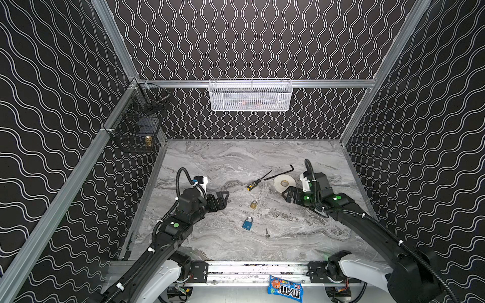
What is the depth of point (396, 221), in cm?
81.9
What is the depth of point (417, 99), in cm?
71.9
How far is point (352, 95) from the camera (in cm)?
101.9
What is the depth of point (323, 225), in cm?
88.1
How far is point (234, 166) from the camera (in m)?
1.10
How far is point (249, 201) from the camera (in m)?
0.95
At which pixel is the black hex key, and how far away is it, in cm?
(291, 166), 109.7 cm
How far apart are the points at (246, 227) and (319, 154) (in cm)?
64.0
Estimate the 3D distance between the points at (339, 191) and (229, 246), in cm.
62.6
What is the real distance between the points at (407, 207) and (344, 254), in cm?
34.3
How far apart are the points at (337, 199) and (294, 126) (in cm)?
68.2
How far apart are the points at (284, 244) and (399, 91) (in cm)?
83.4
